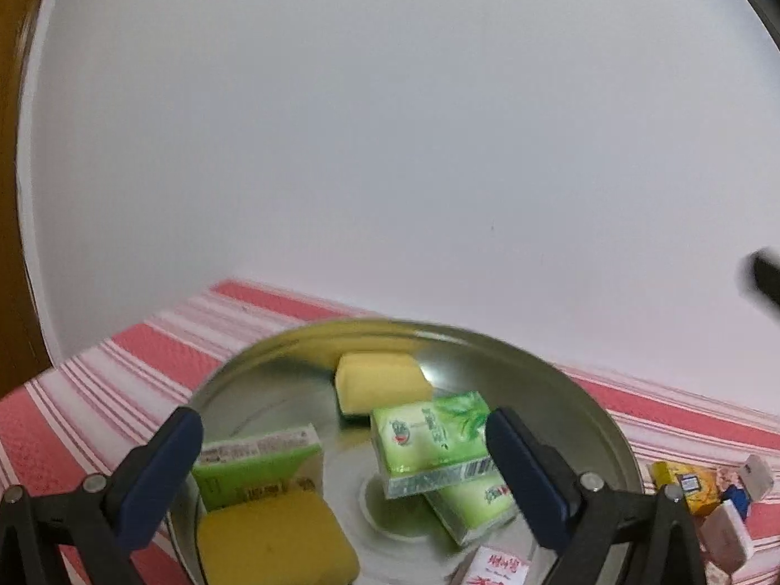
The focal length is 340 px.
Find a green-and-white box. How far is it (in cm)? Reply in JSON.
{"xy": [431, 445], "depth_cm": 18.4}
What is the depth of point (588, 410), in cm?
20.6
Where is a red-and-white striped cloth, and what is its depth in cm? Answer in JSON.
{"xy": [72, 423], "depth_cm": 21.0}
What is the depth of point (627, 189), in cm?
27.6
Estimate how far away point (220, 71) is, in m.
0.418
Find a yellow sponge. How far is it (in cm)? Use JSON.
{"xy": [369, 380], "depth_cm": 27.5}
